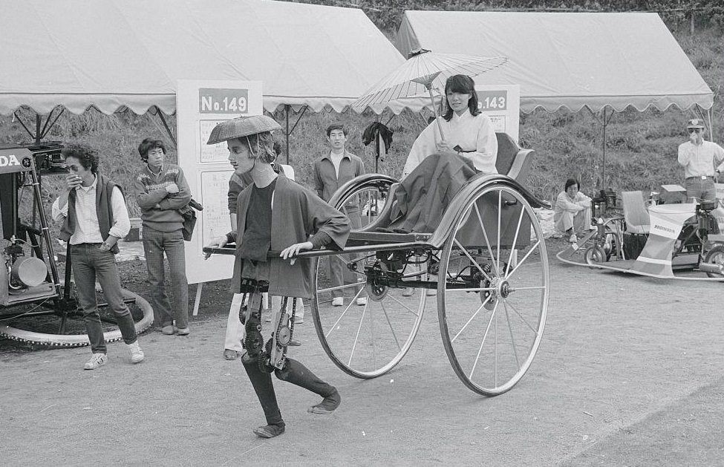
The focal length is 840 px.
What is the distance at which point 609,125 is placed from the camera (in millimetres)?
22203

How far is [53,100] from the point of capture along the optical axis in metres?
7.31

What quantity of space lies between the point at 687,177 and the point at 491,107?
3.47 meters

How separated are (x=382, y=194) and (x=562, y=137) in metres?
15.6

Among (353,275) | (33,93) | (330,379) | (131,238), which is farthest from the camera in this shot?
(131,238)

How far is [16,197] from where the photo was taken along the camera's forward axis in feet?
23.7

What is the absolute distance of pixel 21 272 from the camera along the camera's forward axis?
22.9ft

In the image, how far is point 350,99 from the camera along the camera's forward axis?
9.64m

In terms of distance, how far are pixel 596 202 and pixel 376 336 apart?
5.04m

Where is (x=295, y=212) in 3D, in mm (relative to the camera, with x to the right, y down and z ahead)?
(-358, -111, 4496)

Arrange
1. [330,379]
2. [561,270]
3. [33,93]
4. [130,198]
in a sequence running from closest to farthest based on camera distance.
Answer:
1. [330,379]
2. [33,93]
3. [561,270]
4. [130,198]

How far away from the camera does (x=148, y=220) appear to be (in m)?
7.39

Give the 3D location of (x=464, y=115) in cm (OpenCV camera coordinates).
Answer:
(73, -84, 595)

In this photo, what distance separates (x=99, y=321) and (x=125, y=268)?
189 inches

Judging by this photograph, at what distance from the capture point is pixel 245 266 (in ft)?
15.0

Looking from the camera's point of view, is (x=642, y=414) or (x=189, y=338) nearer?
(x=642, y=414)

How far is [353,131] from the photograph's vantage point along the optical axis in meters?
19.9

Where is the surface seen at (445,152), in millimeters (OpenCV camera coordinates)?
(548, -528, 5480)

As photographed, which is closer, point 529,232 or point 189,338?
point 529,232

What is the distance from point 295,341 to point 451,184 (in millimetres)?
2391

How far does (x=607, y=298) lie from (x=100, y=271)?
544cm

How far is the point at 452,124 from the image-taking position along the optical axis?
599 centimetres

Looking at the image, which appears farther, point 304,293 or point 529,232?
point 529,232
